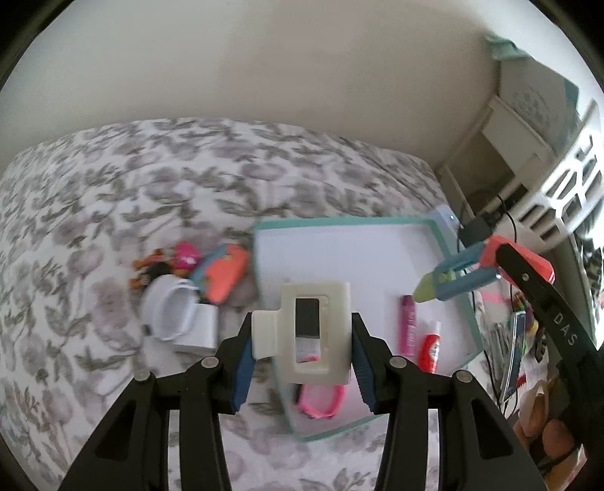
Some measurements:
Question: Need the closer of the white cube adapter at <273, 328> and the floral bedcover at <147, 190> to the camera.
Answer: the white cube adapter

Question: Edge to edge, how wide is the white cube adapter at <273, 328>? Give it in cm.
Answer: about 4.6 centimetres

